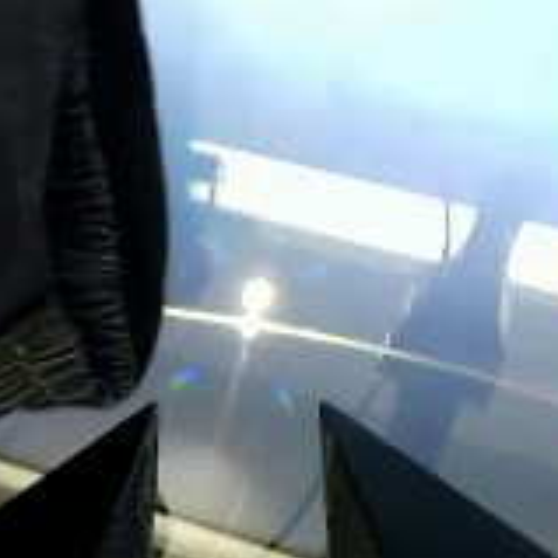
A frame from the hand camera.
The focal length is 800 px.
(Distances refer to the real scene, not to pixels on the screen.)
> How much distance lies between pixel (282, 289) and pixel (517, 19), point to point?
about 10.8 cm
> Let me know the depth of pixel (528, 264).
about 25.2 cm
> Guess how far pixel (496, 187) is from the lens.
about 24.3 cm
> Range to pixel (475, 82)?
about 23.1 cm
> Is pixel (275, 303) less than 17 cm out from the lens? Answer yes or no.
no
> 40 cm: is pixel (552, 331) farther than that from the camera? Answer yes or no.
no
